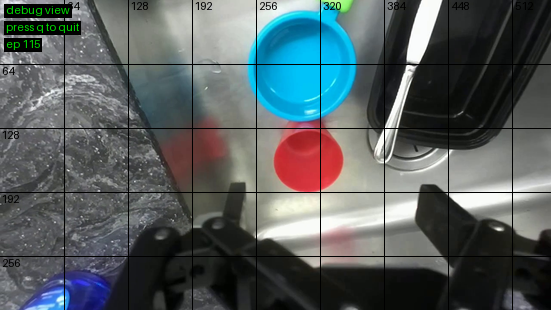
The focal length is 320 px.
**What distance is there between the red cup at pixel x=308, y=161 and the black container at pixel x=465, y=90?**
Straight-line distance, the red cup at pixel x=308, y=161 to the black container at pixel x=465, y=90: 0.207 meters.

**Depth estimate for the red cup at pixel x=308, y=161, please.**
The image puts the red cup at pixel x=308, y=161 at a depth of 0.401 meters.

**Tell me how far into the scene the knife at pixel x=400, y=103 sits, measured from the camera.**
The camera's distance to the knife at pixel x=400, y=103 comes out to 0.364 meters.

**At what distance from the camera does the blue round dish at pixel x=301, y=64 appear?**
In this image, the depth of the blue round dish at pixel x=301, y=64 is roughly 0.374 meters.

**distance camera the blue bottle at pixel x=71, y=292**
From the viewpoint of this photo, the blue bottle at pixel x=71, y=292 is 0.342 meters away.

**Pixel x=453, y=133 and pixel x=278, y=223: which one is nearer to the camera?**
Comparing pixel x=453, y=133 and pixel x=278, y=223, the smaller distance from the camera belongs to pixel x=453, y=133.

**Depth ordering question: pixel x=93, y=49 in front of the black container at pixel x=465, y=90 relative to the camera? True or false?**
True

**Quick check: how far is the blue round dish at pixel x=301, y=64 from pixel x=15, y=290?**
In the real scene, the blue round dish at pixel x=301, y=64 and pixel x=15, y=290 are separated by 0.446 meters, point to point.

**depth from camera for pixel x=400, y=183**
Looking through the camera, pixel x=400, y=183 is about 0.438 meters away.

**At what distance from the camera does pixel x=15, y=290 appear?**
The camera is separated from pixel x=15, y=290 by 0.389 meters.

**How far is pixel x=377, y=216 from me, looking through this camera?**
In this image, the depth of pixel x=377, y=216 is roughly 0.459 meters.

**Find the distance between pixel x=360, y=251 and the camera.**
Pixel x=360, y=251 has a depth from the camera of 0.439 meters.

